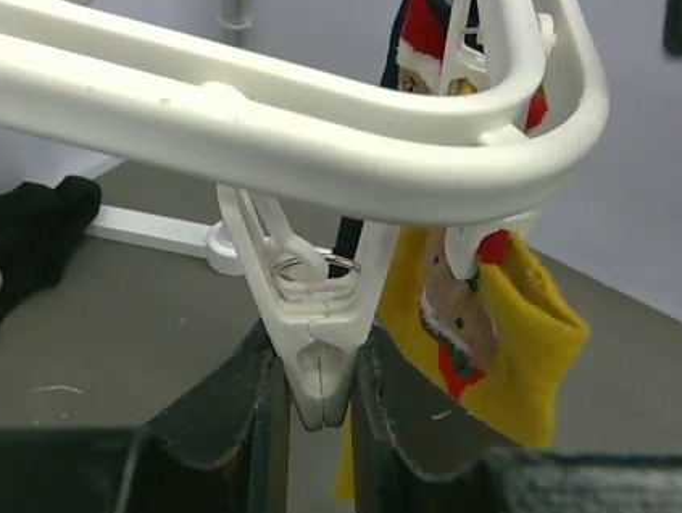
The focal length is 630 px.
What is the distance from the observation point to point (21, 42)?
0.253 ft

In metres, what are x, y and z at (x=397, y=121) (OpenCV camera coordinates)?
(0.008, -0.019, 0.089)

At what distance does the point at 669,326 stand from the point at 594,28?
0.30m

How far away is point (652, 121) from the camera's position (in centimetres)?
60.1

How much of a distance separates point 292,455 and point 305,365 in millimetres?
411

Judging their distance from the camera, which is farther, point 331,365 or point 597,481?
point 331,365

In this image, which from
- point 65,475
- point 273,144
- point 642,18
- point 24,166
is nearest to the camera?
point 65,475

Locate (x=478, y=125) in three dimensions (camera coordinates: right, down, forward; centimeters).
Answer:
(2.0, -1.9, 9.1)

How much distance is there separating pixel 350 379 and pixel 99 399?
0.46 metres

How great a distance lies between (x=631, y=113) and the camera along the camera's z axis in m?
0.61

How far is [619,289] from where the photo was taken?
675mm

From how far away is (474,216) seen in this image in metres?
0.09

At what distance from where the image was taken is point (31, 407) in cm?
50.5

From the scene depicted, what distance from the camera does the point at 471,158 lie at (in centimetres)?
8.6

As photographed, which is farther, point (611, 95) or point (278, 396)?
point (611, 95)

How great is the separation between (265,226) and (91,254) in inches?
22.17

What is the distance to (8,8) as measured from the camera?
0.08 meters

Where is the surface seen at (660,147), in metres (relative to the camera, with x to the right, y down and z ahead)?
(0.306, -0.105, 0.609)

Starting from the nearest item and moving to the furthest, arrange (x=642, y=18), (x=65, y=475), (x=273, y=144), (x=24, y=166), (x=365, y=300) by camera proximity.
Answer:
(x=65, y=475) < (x=273, y=144) < (x=365, y=300) < (x=642, y=18) < (x=24, y=166)

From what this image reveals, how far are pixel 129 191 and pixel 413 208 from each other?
2.195 ft

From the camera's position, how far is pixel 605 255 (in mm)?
694

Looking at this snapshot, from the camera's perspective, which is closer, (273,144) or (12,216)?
(273,144)

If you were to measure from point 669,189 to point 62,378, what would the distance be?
59.2 centimetres
